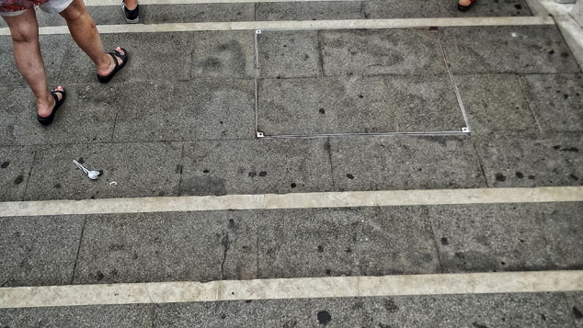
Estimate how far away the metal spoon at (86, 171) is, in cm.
307.6
